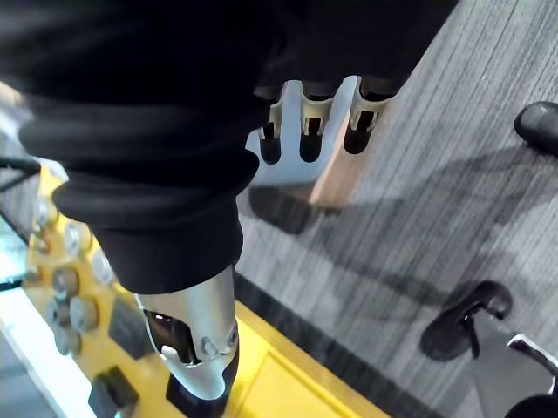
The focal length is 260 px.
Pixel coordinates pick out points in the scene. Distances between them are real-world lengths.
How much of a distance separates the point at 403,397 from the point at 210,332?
0.679m

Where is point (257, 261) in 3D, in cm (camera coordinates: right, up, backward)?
(-4.1, -11.8, -71.8)

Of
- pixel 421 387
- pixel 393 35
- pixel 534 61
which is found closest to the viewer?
pixel 393 35

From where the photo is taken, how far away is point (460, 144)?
0.502 m

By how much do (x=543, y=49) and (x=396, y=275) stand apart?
0.474 m

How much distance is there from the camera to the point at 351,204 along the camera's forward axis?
1.954ft

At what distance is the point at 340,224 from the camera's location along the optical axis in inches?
23.99

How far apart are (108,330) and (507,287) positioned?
31.49 inches

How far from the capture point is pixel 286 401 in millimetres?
428

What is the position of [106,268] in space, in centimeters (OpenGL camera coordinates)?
(-38.1, -11.6, -60.6)

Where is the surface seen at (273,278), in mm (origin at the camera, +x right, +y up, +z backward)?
(1, -159, -700)

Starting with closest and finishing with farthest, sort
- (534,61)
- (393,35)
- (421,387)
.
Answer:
(393,35) → (534,61) → (421,387)

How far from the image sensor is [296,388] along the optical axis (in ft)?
1.392

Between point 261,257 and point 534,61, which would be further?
point 261,257

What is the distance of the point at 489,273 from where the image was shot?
1.612 feet

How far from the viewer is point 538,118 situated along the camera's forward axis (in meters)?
0.445

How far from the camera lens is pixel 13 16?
0.115 ft

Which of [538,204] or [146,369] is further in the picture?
[146,369]

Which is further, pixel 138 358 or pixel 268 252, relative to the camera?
pixel 268 252

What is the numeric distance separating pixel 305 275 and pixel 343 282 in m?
0.092

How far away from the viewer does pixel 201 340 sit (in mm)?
70

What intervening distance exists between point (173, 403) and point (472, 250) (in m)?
0.637

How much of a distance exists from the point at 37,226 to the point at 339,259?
2.749 ft
